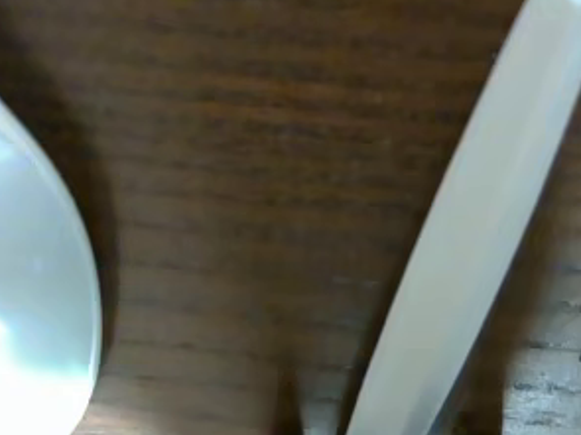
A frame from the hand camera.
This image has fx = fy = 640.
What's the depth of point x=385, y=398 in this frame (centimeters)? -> I'd estimate 8.7 centimeters.
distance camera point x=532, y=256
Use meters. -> 0.075 meters.
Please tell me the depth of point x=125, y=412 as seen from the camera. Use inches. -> 3.7 inches, roughly.
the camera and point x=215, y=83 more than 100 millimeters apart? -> No
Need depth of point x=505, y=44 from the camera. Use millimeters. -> About 65 millimeters from the camera.
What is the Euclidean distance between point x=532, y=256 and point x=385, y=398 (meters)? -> Looks like 0.029 meters.
